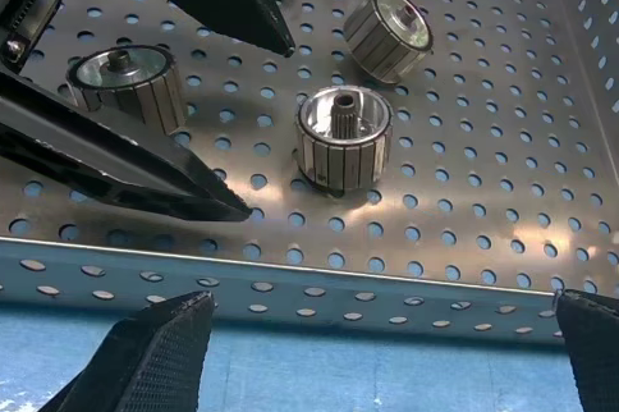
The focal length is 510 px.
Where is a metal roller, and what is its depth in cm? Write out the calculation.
Position in the image: (132, 79)
Edge pixels: (76, 63), (181, 96)
Size in pixels = √((181 − 76)² + (96 − 63)²) = 110 px
Physical size ≈ 3.6 cm
Distance from the camera = focal length × physical size ÷ size in pixels = 510 × 3.6 ÷ 110 = 16.7 cm
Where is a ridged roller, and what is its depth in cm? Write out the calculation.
Position in the image: (345, 120)
Edge pixels: (299, 139), (391, 142)
Size in pixels = √((391 − 299)² + (142 − 139)²) = 92 px
Physical size ≈ 3.2 cm
Distance from the camera = focal length × physical size ÷ size in pixels = 510 × 3.2 ÷ 92 = 17.7 cm
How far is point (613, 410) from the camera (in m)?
0.08
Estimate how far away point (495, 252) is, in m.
0.19
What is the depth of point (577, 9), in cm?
27.7
